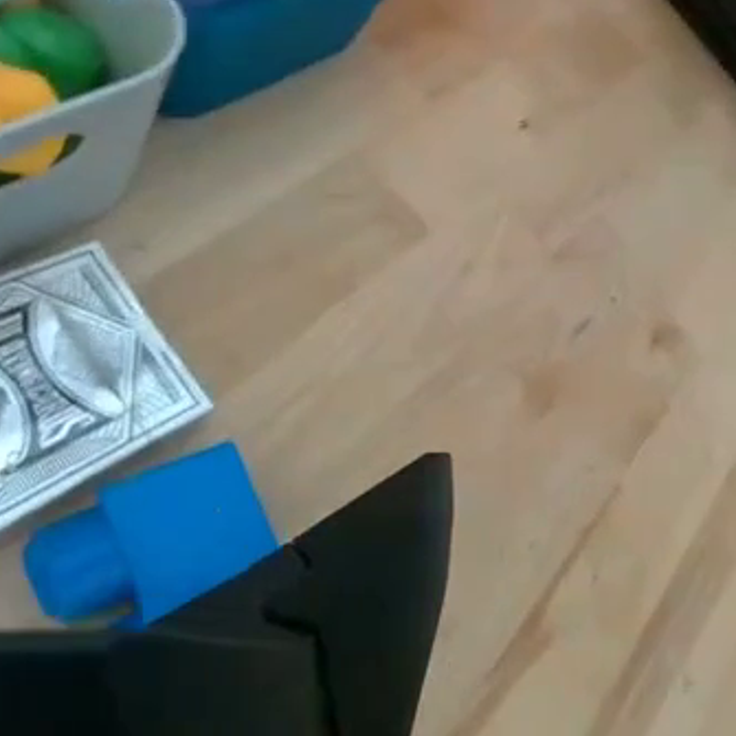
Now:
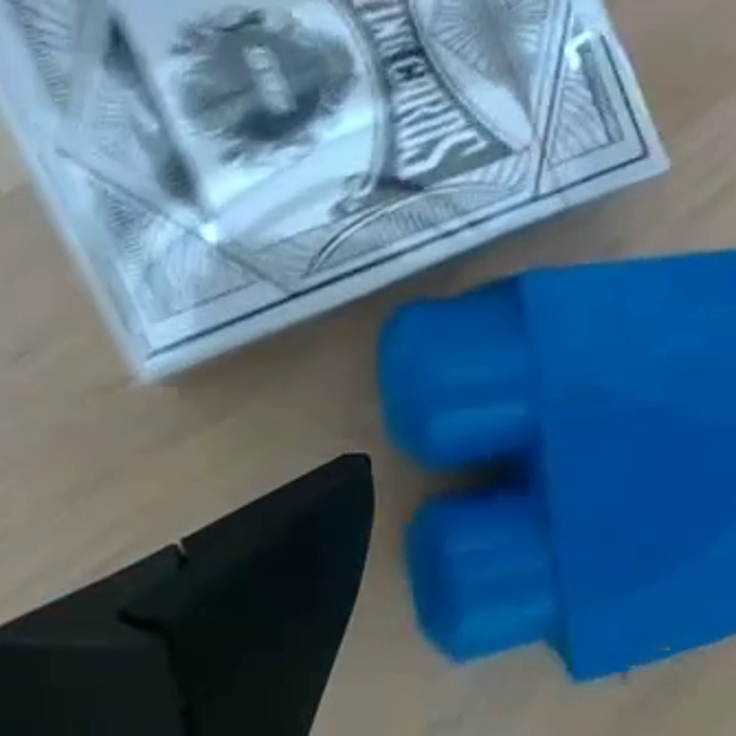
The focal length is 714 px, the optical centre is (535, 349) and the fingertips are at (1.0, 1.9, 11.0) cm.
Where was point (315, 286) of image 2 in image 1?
out of view
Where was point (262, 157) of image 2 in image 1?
out of view
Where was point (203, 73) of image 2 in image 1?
out of view
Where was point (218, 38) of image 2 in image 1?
out of view
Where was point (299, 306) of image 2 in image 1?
out of view
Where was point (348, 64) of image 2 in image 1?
[3, 396]
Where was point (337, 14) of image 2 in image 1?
out of view
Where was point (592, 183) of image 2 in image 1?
[166, 424]
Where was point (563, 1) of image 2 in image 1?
[133, 337]
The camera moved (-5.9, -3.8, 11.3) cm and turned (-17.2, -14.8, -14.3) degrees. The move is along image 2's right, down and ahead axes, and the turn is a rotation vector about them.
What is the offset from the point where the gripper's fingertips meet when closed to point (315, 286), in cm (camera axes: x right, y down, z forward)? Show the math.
In image 1: out of view, so can't triangulate
Depth by eye ≈ 10.6 cm
Right of the camera = (x - centre x) × depth / focal length = (315 - 535) × 10.6 / 714 = -3.3 cm
Down from the camera = (y - centre y) × depth / focal length = (286 - 349) × 10.6 / 714 = -0.9 cm
Offset = (right, down, depth) - fingertips = (-3.3, -0.9, 10.6) - (1.0, 1.9, 11.0) = (-4.3, -2.8, -0.4) cm
If I closed now, would that point be between the fingertips? no
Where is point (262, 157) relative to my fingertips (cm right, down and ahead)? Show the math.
In image 1: out of view, so can't triangulate
Depth by eye ≈ 10.3 cm
Right of the camera = (x - centre x) × depth / focal length = (262 - 535) × 10.3 / 714 = -3.9 cm
Down from the camera = (y - centre y) × depth / focal length = (157 - 349) × 10.3 / 714 = -2.8 cm
Offset = (right, down, depth) - fingertips = (-3.9, -2.8, 10.3) - (1.0, 1.9, 11.0) = (-4.9, -4.7, -0.7) cm
If I closed now, would that point be between the fingertips? no
